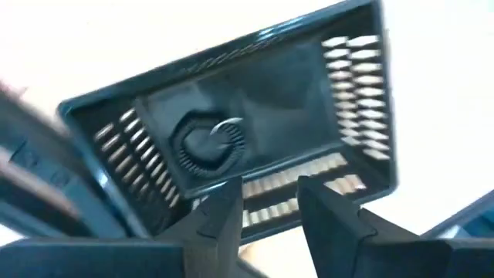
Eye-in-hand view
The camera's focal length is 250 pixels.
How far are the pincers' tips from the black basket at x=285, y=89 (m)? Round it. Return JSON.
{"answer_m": 0.08}
